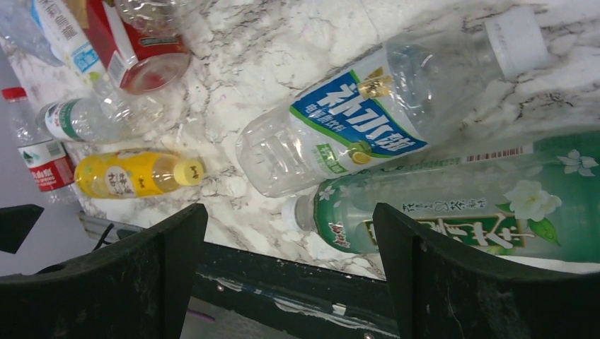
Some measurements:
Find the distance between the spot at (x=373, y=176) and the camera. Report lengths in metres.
0.197 metres
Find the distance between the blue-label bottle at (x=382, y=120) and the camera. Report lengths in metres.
0.163 metres
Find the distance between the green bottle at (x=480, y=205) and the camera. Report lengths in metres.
0.156 metres
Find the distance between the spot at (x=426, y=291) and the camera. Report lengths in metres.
0.087 metres
